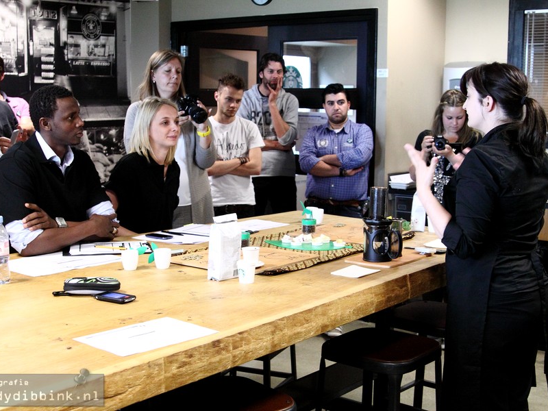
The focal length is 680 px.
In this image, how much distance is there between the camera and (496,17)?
5873 millimetres

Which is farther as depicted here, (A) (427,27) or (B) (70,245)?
(A) (427,27)

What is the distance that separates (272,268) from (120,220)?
119 centimetres

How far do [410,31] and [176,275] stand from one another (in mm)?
4077

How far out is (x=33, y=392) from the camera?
1.37 meters

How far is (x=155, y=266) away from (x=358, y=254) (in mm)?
855

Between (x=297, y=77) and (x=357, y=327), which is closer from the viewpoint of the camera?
(x=357, y=327)

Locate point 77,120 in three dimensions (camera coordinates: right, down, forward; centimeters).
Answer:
(-85, -36, 291)

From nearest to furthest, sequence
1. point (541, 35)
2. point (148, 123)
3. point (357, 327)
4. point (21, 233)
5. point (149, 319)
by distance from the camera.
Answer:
point (149, 319) < point (21, 233) < point (148, 123) < point (357, 327) < point (541, 35)

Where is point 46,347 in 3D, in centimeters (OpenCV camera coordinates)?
(-54, 34, 162)

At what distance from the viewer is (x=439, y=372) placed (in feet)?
8.83

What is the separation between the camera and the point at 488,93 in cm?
237

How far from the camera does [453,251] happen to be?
2.32 m

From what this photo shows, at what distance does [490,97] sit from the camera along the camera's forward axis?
2.37 metres

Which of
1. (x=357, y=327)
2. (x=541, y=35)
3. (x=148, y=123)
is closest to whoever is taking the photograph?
(x=148, y=123)

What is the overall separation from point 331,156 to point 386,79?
3.20 feet

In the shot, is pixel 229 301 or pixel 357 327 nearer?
pixel 229 301

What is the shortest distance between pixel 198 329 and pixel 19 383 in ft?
1.64

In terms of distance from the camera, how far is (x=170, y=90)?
13.5 feet

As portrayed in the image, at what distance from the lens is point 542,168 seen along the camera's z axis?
7.82ft

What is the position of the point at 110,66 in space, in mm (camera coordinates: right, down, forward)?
(-1495, -1270, 6211)

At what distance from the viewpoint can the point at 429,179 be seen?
245 centimetres

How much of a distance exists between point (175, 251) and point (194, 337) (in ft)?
3.56
